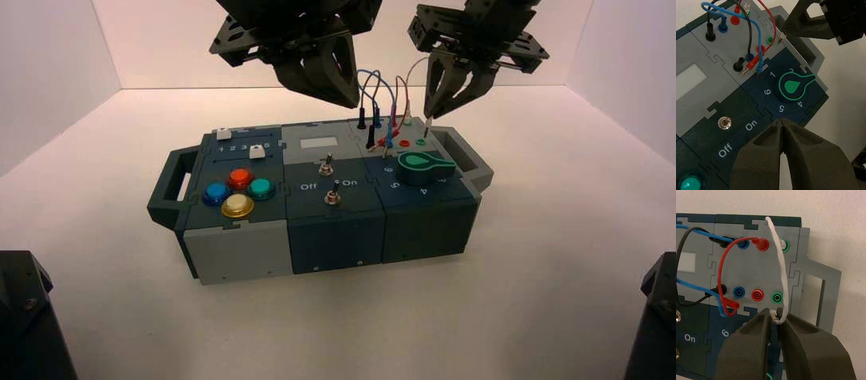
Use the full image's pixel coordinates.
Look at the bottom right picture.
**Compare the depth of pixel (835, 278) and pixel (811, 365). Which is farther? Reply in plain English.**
When pixel (835, 278) and pixel (811, 365) are compared by camera distance, the farther is pixel (835, 278).

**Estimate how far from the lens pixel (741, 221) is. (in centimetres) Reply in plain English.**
Pixel (741, 221) appears at a camera distance of 18.7 cm.

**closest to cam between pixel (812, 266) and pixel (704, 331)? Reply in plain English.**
Comparing how far pixel (812, 266) and pixel (704, 331) are from the camera, the nearer is pixel (812, 266).

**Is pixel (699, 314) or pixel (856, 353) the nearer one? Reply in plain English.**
The nearer to the camera, of pixel (699, 314) and pixel (856, 353), is pixel (699, 314).

